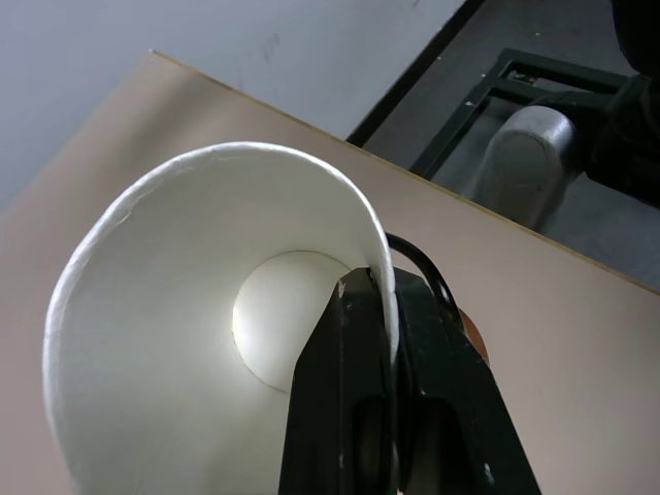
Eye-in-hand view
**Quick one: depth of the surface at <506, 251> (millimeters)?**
271

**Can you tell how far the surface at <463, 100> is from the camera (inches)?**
40.9

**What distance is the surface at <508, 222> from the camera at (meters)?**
0.279

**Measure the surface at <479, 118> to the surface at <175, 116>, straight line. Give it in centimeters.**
80.2

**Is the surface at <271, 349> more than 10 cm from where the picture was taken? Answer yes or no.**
yes

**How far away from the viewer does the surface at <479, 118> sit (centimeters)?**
101.7

